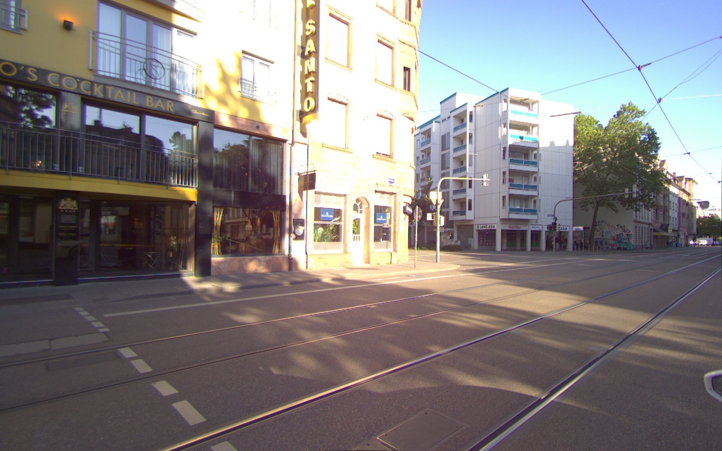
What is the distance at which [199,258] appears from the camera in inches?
476

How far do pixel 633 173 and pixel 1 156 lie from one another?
6039 cm

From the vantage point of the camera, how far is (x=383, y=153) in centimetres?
1859

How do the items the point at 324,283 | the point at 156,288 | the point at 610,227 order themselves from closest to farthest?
1. the point at 156,288
2. the point at 324,283
3. the point at 610,227

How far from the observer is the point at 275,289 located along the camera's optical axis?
9.86 m

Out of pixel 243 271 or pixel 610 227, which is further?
pixel 610 227

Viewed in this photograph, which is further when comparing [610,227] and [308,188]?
[610,227]

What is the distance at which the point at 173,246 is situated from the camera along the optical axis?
40.0 feet

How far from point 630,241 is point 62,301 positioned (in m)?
67.0

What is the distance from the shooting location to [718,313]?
721 cm

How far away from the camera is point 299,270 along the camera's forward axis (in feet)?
44.7

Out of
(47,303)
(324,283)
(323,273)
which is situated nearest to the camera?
(47,303)

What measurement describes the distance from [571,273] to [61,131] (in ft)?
57.3

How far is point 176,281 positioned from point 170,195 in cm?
261

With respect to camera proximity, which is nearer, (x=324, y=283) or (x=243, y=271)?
(x=324, y=283)

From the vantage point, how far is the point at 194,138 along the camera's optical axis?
12.2m

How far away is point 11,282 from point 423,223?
54.2 meters

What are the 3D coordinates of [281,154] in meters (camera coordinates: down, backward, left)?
(-2.80, -14.64, 3.27)

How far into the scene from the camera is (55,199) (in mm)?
9504

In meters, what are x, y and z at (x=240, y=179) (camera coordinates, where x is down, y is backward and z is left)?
(-1.73, -13.56, 4.51)

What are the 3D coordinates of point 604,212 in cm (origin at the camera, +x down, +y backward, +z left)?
(-231, -5820, -3785)

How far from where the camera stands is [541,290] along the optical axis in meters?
10.0

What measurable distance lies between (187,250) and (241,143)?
417 centimetres
